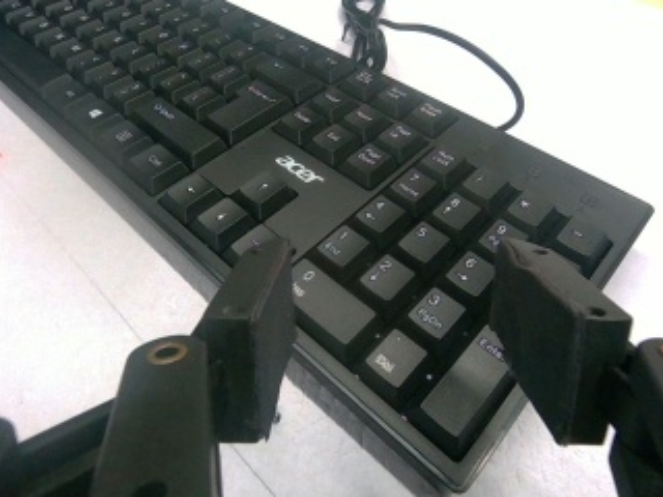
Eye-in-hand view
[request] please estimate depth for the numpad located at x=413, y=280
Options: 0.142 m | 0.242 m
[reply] 0.142 m
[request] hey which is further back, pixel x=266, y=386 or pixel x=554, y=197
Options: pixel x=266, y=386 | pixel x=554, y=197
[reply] pixel x=554, y=197
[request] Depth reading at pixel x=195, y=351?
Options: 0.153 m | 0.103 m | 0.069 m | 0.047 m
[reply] 0.069 m
